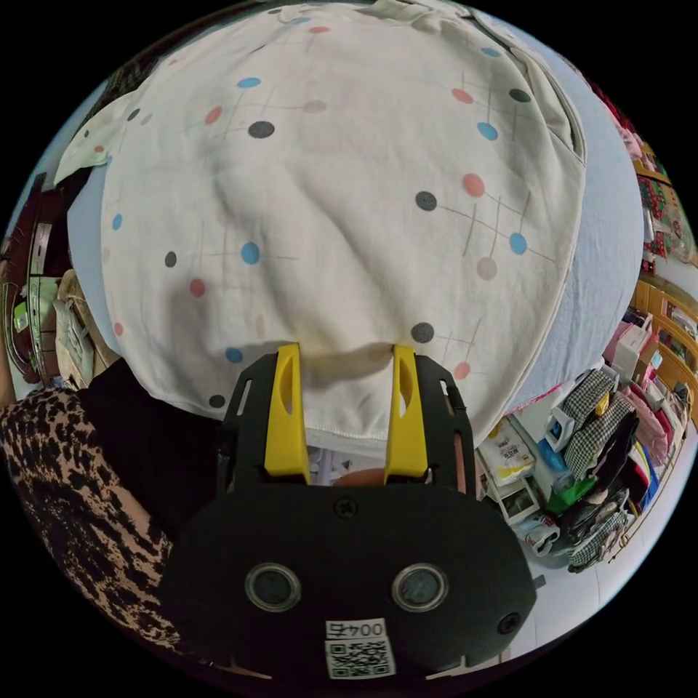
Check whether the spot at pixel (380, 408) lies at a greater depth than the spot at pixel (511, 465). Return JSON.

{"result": false}

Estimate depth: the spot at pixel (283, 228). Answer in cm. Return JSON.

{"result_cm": 11.2}

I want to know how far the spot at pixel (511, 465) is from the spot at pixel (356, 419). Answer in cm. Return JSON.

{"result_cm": 146.6}

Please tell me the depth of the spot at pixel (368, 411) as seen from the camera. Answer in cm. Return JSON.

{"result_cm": 19.3}

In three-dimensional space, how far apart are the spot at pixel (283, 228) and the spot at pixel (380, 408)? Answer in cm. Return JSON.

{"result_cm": 17.0}

